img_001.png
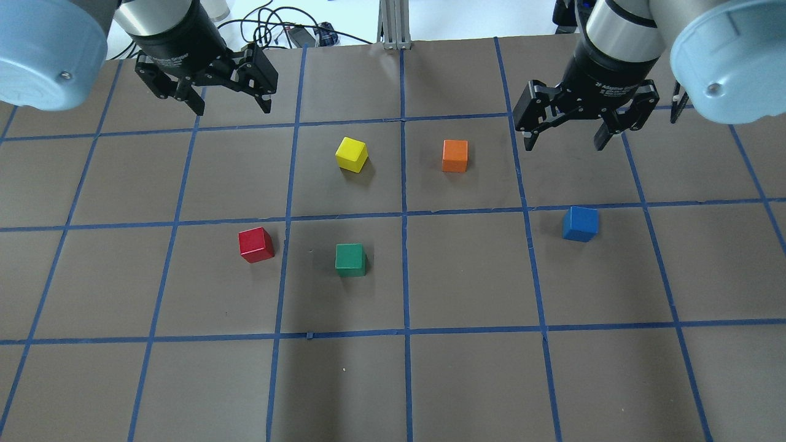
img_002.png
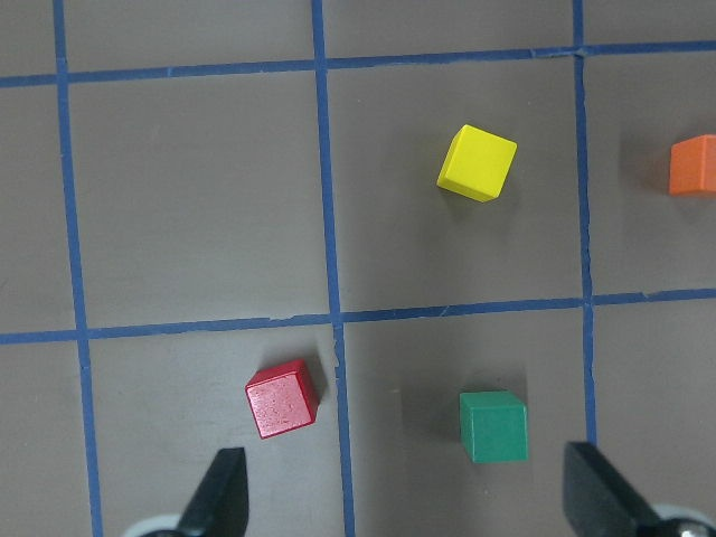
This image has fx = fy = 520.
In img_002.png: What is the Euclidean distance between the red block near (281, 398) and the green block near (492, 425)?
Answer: 184 millimetres
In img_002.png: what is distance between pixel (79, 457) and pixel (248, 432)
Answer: 161 millimetres
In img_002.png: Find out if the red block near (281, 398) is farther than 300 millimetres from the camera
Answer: Yes
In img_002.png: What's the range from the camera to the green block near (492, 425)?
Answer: 450 millimetres
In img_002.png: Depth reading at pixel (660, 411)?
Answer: 506 millimetres
